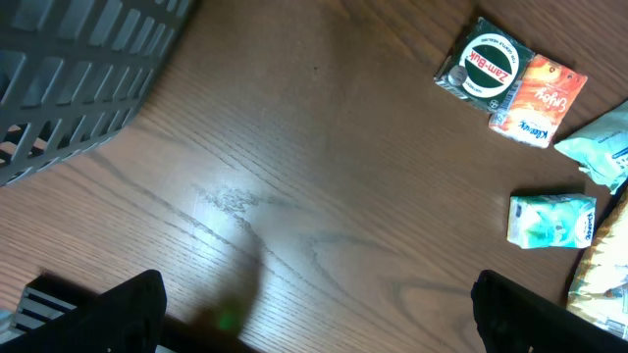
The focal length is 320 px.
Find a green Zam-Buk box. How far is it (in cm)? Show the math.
Position in the image: (485, 64)
Endpoints: (454, 47), (516, 88)
Span in pixels = sqrt((516 - 454)^2 + (88 - 47)^2) = 74 px
Physical span ≈ 7.0 cm
Distance from the camera = focal length * physical span / span in pixels = 320 * 7.0 / 74 = 30.3 cm
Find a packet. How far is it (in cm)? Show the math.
Position in the image: (526, 119)
Endpoints: (513, 87), (564, 117)
Span in pixels = sqrt((564 - 513)^2 + (117 - 87)^2) = 59 px
Physical span ≈ 5.5 cm
Distance from the camera = focal length * physical span / span in pixels = 320 * 5.5 / 59 = 29.8 cm
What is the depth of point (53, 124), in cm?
18.0
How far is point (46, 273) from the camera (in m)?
0.35
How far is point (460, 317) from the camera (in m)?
0.38
